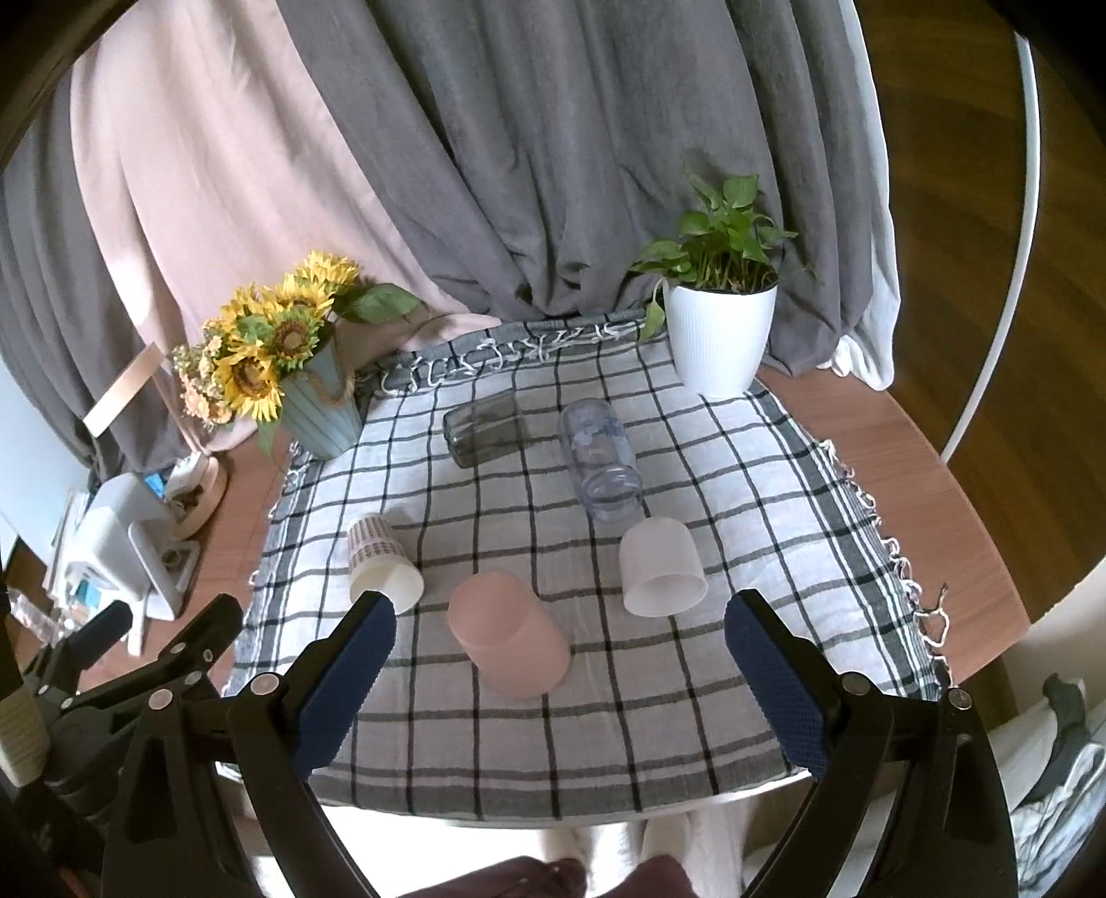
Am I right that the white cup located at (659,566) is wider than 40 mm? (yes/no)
Yes
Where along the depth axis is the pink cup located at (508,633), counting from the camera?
Close to 24.1 cm.
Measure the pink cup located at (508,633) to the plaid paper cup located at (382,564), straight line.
Roughly 15.9 cm.
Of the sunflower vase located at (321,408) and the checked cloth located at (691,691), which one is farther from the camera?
The sunflower vase, by depth.
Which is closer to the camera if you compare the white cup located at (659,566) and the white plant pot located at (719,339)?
The white cup is closest.
